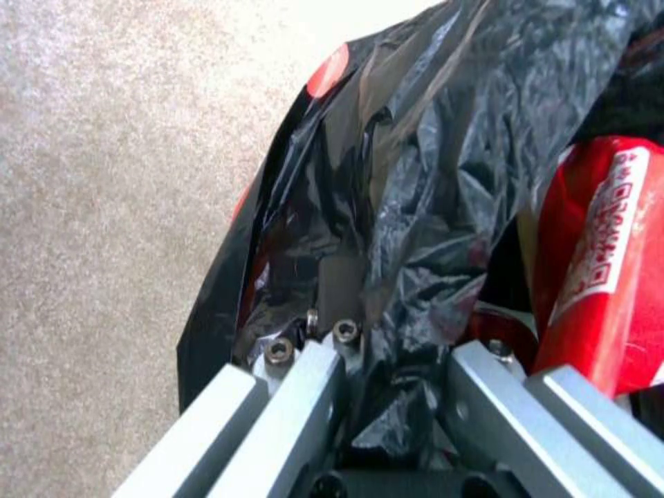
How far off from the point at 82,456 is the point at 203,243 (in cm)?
18.5

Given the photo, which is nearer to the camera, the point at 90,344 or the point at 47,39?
the point at 90,344

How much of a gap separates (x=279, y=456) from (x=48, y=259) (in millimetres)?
367

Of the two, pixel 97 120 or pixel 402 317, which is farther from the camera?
pixel 97 120

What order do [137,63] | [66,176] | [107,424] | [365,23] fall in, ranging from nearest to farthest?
[107,424] < [66,176] < [137,63] < [365,23]

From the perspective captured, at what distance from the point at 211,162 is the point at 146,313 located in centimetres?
15.4

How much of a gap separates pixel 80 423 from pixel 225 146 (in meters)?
0.266

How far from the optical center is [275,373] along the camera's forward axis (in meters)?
0.090

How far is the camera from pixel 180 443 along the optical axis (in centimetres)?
6.5

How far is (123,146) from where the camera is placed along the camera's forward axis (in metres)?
0.374

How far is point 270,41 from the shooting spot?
50.2 centimetres

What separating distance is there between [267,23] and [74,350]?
407mm

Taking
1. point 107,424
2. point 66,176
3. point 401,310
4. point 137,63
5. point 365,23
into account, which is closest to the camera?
point 401,310

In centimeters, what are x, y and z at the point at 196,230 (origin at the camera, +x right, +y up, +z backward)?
(-15.5, 1.5, -38.8)

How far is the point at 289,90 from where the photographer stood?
49.4cm

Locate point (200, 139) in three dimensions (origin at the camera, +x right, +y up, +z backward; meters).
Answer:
(-0.162, 0.101, -0.416)

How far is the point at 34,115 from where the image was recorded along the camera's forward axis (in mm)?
343

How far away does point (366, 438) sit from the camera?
0.263ft

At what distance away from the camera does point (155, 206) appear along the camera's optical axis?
0.374 m

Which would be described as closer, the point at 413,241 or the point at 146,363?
the point at 413,241

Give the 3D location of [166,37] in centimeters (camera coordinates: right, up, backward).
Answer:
(-21.2, 20.3, -42.9)

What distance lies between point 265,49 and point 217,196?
0.197 metres

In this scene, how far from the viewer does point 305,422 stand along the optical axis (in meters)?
0.068
